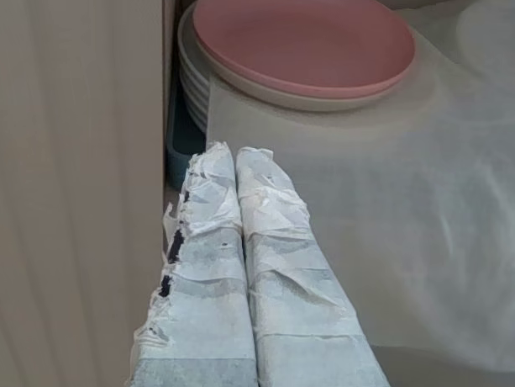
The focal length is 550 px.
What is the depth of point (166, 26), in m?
0.340
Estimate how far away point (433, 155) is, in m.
0.425
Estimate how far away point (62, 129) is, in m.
0.357
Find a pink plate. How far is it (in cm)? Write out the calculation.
Location: (293, 31)
Edge pixels: (193, 14), (412, 58)
Span in the image = sqrt((412 - 193)^2 + (58 - 14)^2) = 223 px
Actual span: about 18.7 cm
Depth = focal length * actual span / span in the image = 550 * 18.7 / 223 = 46.1 cm
